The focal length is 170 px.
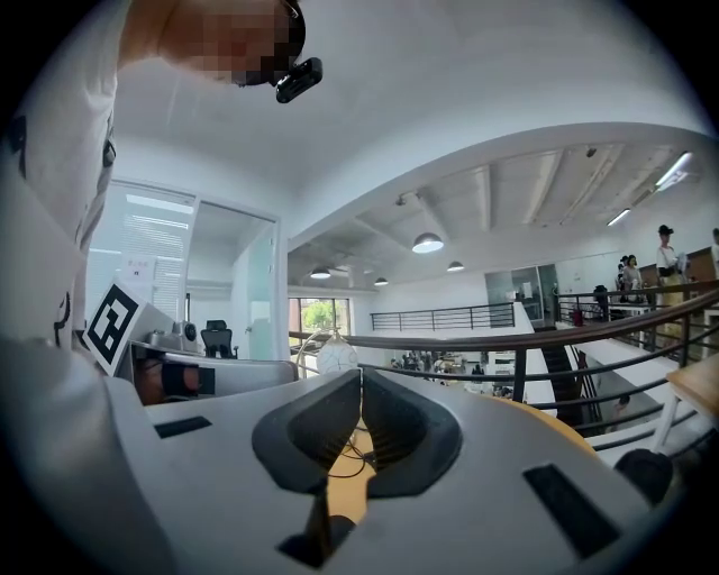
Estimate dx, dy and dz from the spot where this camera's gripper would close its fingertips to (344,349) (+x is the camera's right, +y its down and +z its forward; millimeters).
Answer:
(-44, 136, 392)

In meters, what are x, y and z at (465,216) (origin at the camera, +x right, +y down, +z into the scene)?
(2.842, -1.951, 4.012)

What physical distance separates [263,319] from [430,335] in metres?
5.195

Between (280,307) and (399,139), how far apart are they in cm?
200.4

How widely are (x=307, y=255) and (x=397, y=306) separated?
3.721 metres

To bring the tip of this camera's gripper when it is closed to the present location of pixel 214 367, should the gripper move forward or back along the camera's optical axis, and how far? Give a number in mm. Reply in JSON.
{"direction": "back", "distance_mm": 22}

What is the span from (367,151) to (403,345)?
5.611ft

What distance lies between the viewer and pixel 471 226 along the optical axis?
4450 mm

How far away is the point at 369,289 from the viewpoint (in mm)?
6106

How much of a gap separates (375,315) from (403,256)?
2.600 m

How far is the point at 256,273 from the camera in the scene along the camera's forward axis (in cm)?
215.1

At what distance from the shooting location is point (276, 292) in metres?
1.777

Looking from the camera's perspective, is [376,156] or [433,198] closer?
[376,156]

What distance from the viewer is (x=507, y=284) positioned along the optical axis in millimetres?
4383

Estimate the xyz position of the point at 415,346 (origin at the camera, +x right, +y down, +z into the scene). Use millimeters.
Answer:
(346, 376, 1033)

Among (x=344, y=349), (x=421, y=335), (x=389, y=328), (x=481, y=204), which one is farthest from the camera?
(x=389, y=328)

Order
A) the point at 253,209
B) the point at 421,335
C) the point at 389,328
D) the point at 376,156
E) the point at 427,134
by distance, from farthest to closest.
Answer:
the point at 389,328 → the point at 421,335 → the point at 253,209 → the point at 376,156 → the point at 427,134

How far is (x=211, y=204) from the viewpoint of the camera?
129.1cm

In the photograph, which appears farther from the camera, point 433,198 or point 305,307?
point 305,307

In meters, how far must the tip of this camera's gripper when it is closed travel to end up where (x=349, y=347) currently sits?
0.436

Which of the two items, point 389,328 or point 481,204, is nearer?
point 481,204

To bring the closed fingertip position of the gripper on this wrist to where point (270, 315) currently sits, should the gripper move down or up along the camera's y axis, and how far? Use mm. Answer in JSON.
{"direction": "down", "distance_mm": 258}

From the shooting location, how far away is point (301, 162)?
208.4 centimetres

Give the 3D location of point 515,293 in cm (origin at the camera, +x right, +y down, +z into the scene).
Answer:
(474.2, 18.0, 419.7)

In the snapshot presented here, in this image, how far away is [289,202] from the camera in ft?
6.537

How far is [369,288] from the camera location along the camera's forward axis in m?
6.109

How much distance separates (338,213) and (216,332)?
2443mm
